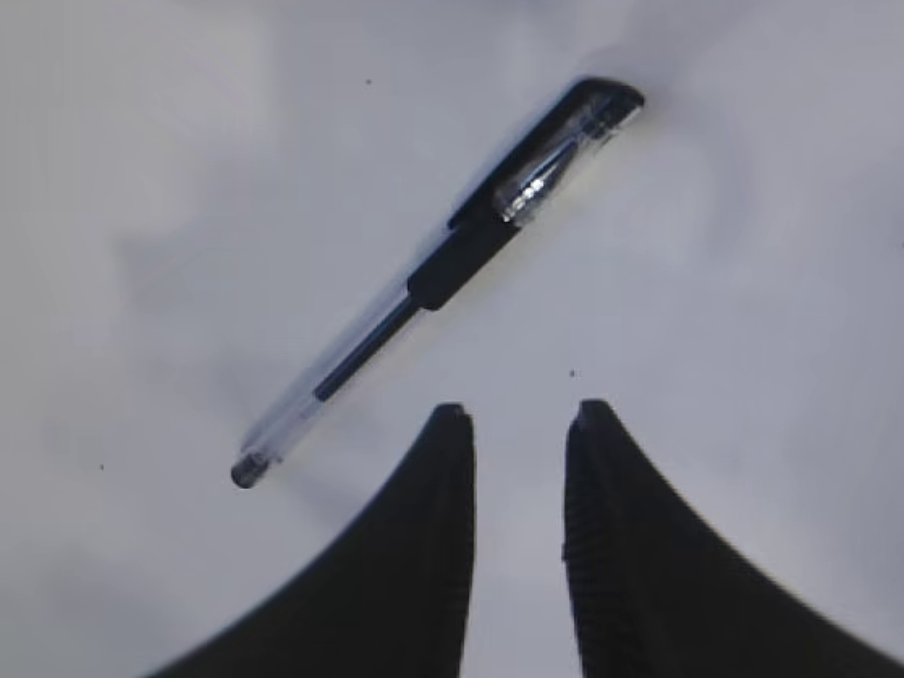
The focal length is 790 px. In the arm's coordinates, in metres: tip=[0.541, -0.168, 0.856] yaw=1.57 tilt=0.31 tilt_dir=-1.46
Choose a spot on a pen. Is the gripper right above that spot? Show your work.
Pen: at (599, 107)
Going straight down, the gripper lands at: (593, 252)
Offset right in the image ≈ 0.000 m
Offset up in the image ≈ 0.034 m
Image right, in the arm's axes = (cos(yaw), sin(yaw)) = (cos(1.57), sin(1.57)) = (0.001, 1.000)
Image up, in the arm's axes = (-sin(yaw), cos(yaw)) = (-1.000, 0.001)
Move = offset right × image right + offset up × image up = 0.000 × (0.001, 1.000) + 0.034 × (-1.000, 0.001) = (-0.034, 0.000) m
Target = tip + move = (0.541, -0.168) + (-0.034, 0.000) = (0.507, -0.168) m
Distance to move = √((-0.034)² + 0.000²) = 0.034 m
Lined up (within 0.02 m)? 0.034 ≥ 0.02, so no
